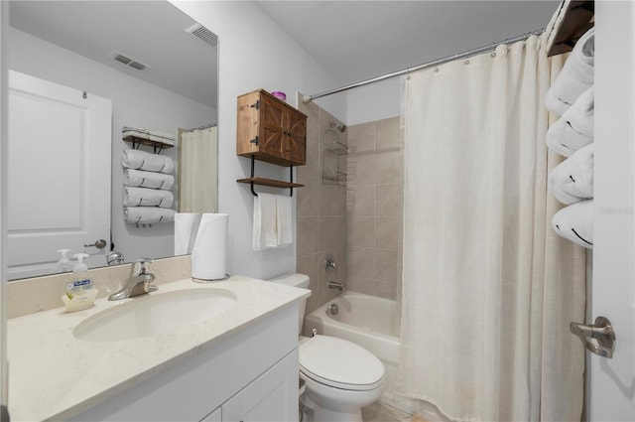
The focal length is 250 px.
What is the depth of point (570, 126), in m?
0.713
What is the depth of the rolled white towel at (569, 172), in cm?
75.3
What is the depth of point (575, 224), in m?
0.792
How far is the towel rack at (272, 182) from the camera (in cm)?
143.9
